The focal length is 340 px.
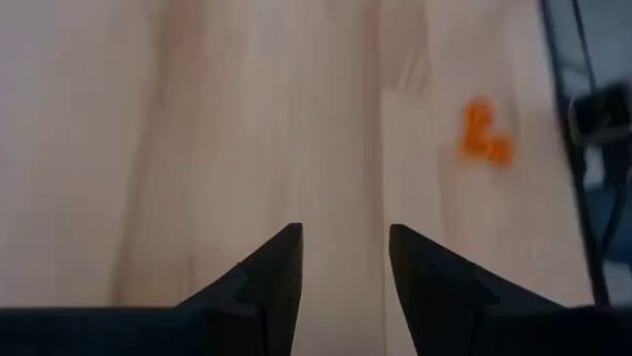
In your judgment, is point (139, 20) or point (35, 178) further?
point (139, 20)

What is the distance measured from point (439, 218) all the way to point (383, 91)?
9.5cm

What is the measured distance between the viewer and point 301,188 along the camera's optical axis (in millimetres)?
192

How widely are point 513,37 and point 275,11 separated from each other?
23.6cm

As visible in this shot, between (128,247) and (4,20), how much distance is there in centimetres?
12.0

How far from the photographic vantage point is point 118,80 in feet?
0.56

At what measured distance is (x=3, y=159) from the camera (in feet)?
0.47

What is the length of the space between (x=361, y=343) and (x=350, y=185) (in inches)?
3.50

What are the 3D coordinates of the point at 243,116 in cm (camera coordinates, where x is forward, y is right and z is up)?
(19.0, -4.1, 3.4)

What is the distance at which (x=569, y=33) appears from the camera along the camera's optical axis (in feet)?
1.17

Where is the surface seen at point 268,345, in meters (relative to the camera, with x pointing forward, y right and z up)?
(0.063, -0.009, -0.032)

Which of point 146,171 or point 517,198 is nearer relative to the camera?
point 146,171

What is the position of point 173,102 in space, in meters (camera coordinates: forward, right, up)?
(0.178, -0.075, 0.040)

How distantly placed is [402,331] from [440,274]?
0.457 feet

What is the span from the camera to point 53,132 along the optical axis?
15.3 cm

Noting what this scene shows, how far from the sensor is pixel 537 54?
0.32m

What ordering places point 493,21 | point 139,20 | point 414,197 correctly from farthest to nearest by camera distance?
1. point 493,21
2. point 414,197
3. point 139,20

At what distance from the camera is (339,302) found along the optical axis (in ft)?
0.60

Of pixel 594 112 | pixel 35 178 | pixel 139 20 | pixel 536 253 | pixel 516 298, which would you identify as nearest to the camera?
pixel 516 298

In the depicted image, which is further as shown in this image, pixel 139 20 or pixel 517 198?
pixel 517 198

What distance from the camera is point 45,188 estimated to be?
0.479 feet

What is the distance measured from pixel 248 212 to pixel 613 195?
1.015 feet

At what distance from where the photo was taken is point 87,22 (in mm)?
172
